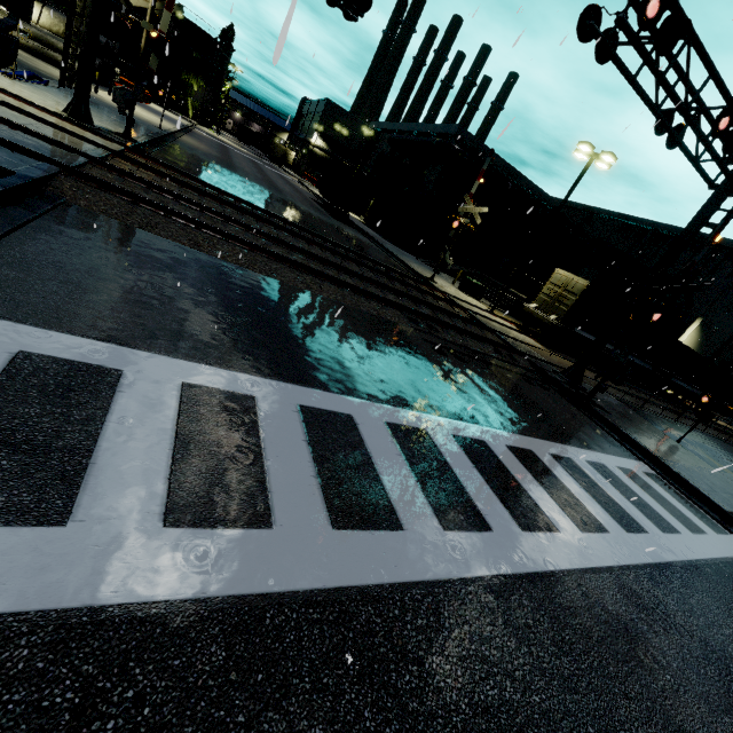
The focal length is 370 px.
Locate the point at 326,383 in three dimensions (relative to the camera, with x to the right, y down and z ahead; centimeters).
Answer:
(-61, 26, 570)

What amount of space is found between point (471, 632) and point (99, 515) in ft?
10.1

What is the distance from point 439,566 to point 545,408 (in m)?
8.35

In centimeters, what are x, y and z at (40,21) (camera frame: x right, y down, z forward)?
(-2698, -2859, 3034)

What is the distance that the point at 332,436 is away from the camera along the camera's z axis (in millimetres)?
4574

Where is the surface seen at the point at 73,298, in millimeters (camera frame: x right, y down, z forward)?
(-3599, -838, 4508)

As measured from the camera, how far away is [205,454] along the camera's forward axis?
3416mm

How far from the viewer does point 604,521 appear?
20.1 ft

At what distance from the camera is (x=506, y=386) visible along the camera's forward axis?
1063 cm

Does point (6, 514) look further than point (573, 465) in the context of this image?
No

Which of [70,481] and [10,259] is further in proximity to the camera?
[10,259]

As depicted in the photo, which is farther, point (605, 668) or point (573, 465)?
point (573, 465)

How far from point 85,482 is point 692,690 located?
6.04 metres

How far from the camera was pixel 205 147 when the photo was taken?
31828 millimetres

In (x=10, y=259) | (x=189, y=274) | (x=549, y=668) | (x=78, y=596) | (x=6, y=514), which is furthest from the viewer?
(x=189, y=274)

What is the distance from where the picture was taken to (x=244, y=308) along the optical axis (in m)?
6.64

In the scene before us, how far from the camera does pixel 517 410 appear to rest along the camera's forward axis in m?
9.12

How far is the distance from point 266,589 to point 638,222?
58190mm

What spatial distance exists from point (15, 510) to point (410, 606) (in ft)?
9.56

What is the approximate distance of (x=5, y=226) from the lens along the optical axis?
16.6 ft

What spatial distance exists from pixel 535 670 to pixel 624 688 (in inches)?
42.0

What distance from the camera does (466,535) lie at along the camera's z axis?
417cm

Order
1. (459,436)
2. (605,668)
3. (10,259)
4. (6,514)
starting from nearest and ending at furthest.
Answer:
(6,514) → (605,668) → (10,259) → (459,436)
